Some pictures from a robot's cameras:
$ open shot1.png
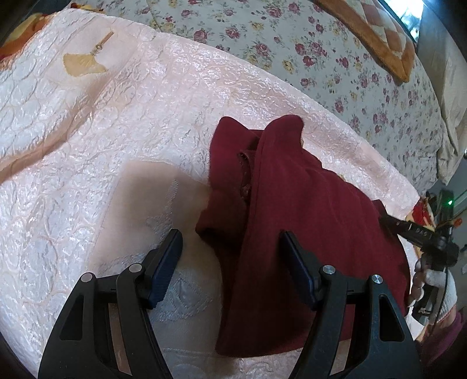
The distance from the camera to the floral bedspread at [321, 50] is 242 millimeters.
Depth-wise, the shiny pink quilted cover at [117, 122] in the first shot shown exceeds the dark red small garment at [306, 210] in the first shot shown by 21 millimeters.
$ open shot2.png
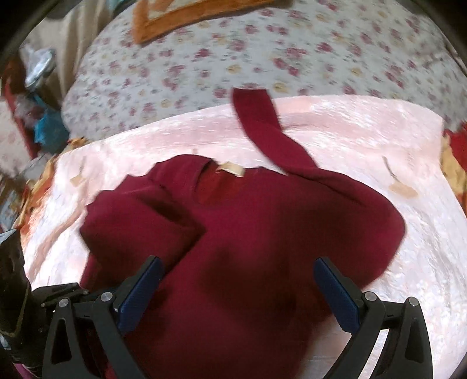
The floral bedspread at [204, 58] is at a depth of 282 millimeters.
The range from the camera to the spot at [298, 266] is 154 millimeters.
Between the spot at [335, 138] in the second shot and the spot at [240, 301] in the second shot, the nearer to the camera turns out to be the spot at [240, 301] in the second shot.
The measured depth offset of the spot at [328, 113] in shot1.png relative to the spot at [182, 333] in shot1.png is 198 millimeters.
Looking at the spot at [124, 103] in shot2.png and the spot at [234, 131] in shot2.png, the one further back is the spot at [124, 103] in shot2.png.
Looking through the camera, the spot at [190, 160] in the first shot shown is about 159 millimeters away.
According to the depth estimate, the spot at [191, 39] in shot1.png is 219 millimeters from the camera.
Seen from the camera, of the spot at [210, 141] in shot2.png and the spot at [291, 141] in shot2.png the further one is the spot at [210, 141] in shot2.png.
